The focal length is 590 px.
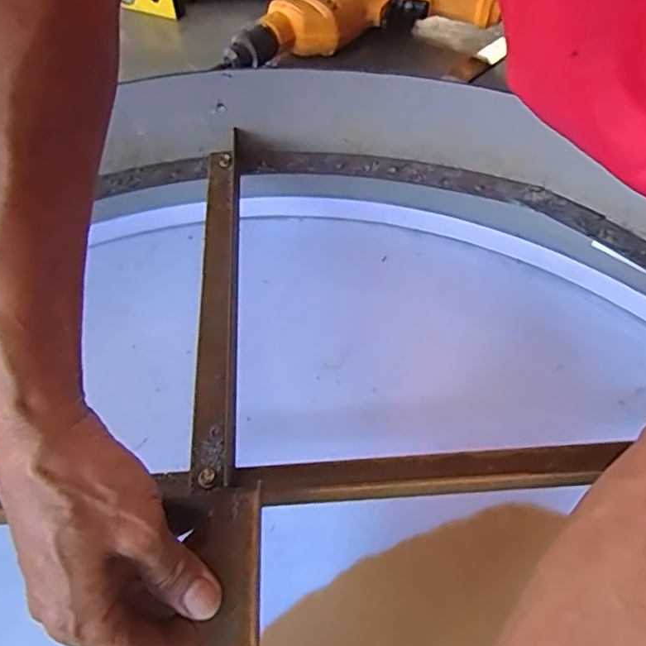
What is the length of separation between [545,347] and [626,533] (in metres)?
0.237

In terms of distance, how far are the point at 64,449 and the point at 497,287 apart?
0.380 metres

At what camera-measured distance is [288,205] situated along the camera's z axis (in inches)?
21.29

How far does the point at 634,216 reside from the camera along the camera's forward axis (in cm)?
42.5

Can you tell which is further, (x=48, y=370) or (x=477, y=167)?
(x=477, y=167)

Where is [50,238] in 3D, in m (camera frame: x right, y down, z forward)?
(-0.117, -0.036, 0.247)

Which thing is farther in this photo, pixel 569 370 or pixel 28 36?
pixel 569 370

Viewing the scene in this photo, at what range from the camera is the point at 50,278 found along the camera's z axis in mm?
248

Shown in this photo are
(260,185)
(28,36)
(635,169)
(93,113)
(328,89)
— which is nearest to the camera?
(28,36)

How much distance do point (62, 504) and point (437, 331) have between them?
332 millimetres

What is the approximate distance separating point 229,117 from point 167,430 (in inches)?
9.73

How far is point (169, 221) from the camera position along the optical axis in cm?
54.0

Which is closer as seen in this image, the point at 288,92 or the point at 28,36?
the point at 28,36

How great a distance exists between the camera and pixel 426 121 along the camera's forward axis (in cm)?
45.0

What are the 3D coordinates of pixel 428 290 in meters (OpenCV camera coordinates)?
(0.091, -0.028, 0.510)

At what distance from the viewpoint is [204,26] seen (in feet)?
2.403

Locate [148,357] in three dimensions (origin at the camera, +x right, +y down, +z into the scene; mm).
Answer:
(-142, 28, 473)

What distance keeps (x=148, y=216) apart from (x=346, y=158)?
18.7cm

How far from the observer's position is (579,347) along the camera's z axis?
473 mm

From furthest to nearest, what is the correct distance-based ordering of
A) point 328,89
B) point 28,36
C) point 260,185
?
1. point 260,185
2. point 328,89
3. point 28,36

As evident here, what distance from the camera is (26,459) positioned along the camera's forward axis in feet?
0.763

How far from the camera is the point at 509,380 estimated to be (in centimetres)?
46.4

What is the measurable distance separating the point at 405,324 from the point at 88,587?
0.322 meters
